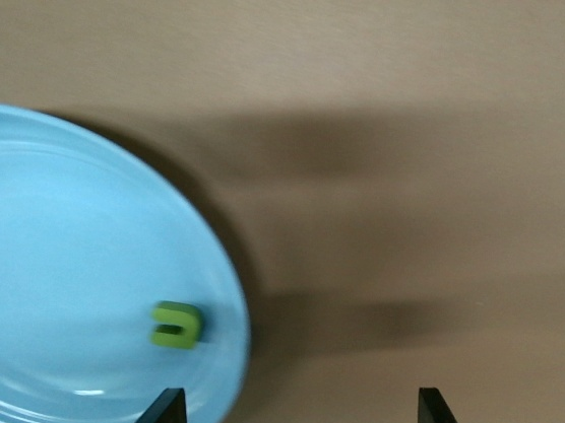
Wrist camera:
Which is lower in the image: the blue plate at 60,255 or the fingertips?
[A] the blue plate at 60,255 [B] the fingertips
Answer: B
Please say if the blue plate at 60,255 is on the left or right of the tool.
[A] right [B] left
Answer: B
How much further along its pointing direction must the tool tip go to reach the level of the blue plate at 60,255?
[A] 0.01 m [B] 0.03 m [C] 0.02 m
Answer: B
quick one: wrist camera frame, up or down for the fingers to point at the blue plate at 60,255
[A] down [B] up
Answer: B
